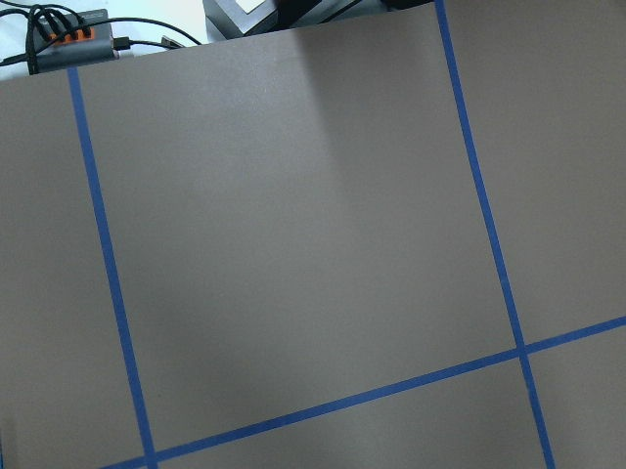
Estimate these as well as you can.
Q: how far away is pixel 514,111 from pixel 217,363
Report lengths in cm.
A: 43.5 centimeters
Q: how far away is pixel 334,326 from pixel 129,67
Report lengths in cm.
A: 34.7 centimeters
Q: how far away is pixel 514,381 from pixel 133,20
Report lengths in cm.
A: 61.5 centimeters
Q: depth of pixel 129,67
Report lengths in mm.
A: 472 millimeters
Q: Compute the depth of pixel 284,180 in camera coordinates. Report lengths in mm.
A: 483 millimeters
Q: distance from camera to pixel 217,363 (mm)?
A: 459 millimeters
